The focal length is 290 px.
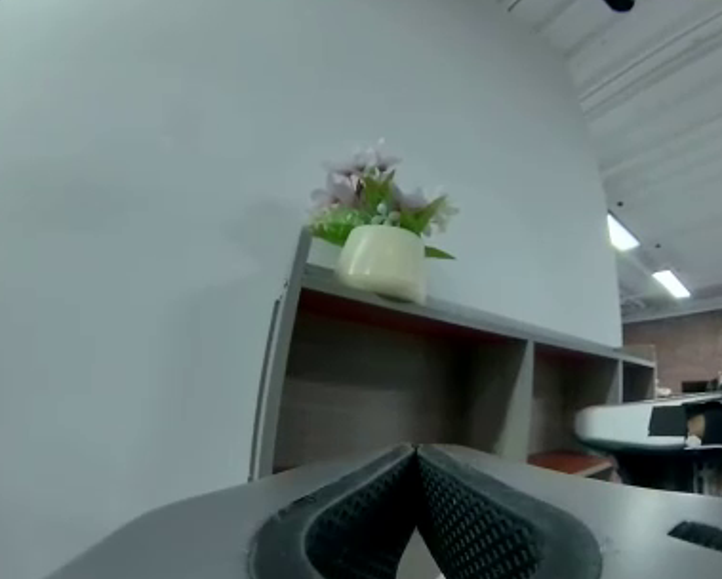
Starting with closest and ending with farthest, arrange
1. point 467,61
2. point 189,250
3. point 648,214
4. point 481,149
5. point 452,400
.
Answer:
1. point 189,250
2. point 452,400
3. point 481,149
4. point 467,61
5. point 648,214

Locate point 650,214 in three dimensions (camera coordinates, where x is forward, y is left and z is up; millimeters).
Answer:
(2106, -3015, 866)

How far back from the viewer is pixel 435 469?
86mm

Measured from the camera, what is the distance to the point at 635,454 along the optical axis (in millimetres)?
114

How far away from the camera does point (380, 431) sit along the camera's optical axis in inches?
15.13

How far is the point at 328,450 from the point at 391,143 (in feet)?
1.709

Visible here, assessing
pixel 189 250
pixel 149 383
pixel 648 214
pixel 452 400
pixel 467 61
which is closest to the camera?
pixel 149 383

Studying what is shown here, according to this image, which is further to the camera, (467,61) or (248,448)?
(467,61)

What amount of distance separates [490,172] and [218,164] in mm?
548

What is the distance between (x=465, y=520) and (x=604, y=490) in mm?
40

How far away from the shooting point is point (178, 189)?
367 millimetres

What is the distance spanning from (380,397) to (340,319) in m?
0.127

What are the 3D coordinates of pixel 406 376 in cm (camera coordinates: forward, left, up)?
(41.9, -6.8, -13.2)

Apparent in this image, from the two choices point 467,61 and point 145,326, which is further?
point 467,61

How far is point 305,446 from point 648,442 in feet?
1.181

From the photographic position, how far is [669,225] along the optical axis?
212.4 cm

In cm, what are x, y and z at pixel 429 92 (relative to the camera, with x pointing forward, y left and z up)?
(58.6, -14.5, 46.1)

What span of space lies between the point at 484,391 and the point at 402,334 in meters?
0.157

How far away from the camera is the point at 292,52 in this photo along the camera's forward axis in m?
0.482

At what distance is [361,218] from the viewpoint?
346 mm

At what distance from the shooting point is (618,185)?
6.418 feet

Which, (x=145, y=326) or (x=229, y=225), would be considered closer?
(x=145, y=326)

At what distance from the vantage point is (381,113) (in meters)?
0.519
